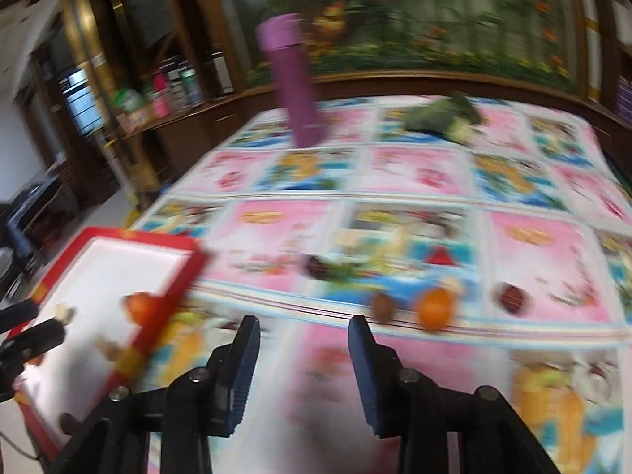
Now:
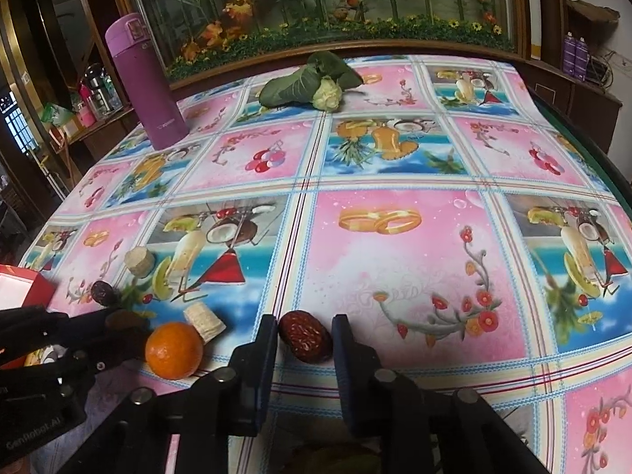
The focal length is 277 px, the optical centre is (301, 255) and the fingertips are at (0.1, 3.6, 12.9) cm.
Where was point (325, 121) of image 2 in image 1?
[463, 153]
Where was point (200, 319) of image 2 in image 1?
[455, 289]
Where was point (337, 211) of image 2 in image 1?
[502, 226]
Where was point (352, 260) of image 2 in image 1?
[521, 259]
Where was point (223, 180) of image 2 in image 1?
[399, 187]
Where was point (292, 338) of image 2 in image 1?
[510, 302]
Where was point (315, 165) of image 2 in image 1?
[473, 189]
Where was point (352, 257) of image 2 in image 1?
[521, 257]
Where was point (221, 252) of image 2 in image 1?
[433, 244]
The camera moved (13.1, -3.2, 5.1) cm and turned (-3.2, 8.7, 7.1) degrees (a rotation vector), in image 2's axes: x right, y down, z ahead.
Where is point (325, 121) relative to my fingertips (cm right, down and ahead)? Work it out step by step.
Match in image 1: (463, 153)
Lens distortion: too large to triangulate
Depth by eye ≈ 29.5 cm
Right of the camera ≈ 2.7 cm
Down from the camera ≈ -15.6 cm
Offset = (right, down, depth) − fingertips = (2.7, -15.6, 29.5) − (0.1, 3.6, 12.9) = (2.6, -19.2, 16.6) cm
Between the fingers? no
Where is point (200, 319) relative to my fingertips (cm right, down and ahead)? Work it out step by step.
Match in image 1: (455, 289)
Lens distortion: too large to triangulate
Depth by eye ≈ 12.9 cm
Right of the camera ≈ -5.0 cm
Down from the camera ≈ 3.2 cm
Offset = (right, down, depth) − fingertips = (-5.0, 3.2, 12.9) − (0.1, 3.6, 12.9) = (-5.1, -0.4, 0.0) cm
Between the fingers? no
